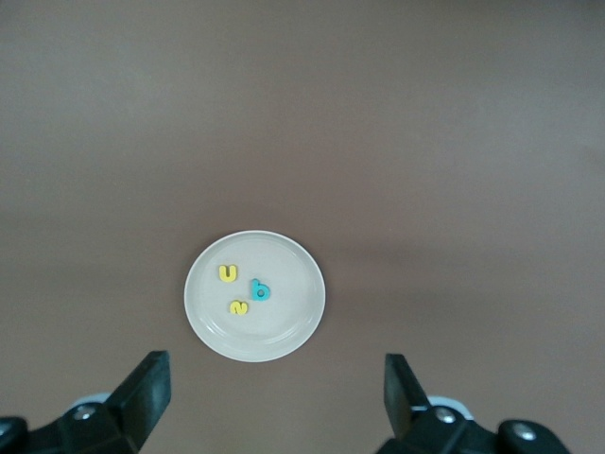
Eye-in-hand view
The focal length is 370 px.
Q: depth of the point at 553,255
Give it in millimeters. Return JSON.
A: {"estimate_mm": 569}
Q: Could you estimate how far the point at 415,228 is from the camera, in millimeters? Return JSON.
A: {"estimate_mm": 542}
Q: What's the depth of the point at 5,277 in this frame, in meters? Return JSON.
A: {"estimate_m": 0.508}
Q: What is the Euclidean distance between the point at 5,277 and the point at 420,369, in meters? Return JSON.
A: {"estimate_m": 0.632}
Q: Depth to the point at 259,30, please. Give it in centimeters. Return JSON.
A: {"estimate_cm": 47.2}
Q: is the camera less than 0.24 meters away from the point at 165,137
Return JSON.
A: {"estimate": false}
